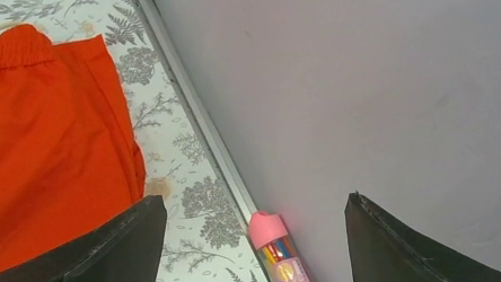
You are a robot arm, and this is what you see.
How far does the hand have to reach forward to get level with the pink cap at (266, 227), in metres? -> 0.176 m ahead.
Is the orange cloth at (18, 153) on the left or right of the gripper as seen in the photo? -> Left!
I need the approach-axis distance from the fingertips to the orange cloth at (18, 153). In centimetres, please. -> Something like 19.9 cm.
